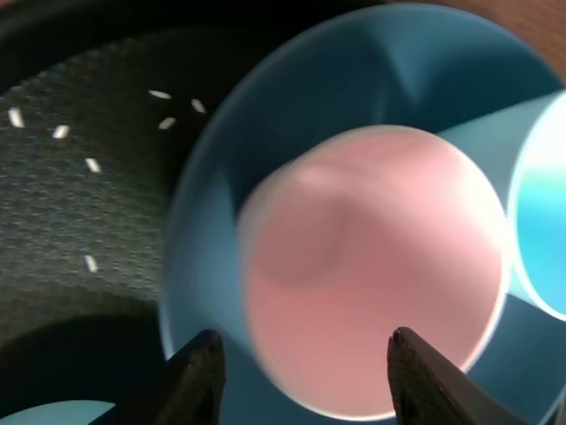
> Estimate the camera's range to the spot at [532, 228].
About 16.9 cm
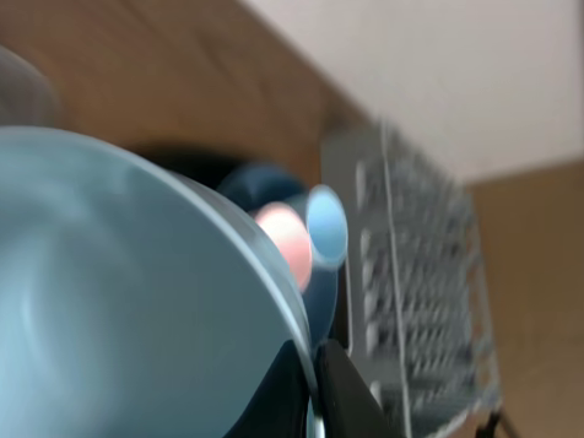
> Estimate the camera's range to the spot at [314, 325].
About 43.8 cm
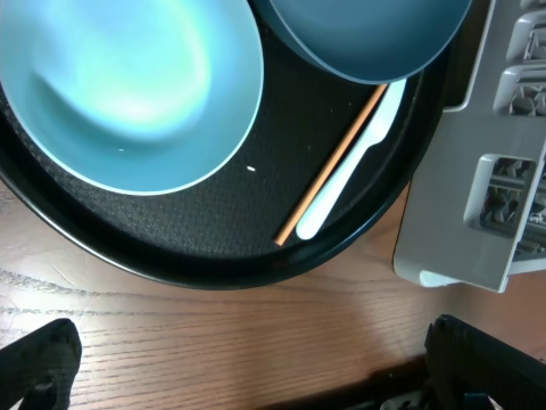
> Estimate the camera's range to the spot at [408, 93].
About 32.9 cm
